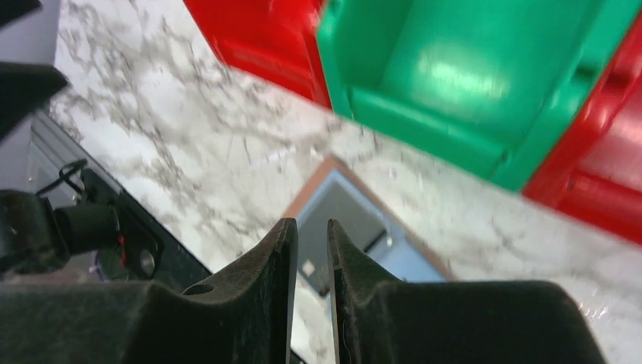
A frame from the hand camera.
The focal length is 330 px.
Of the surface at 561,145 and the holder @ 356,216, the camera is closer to the surface at 561,145.
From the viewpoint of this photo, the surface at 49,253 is 34.7 cm away.
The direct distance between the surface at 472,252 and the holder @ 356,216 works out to 8.2 cm.
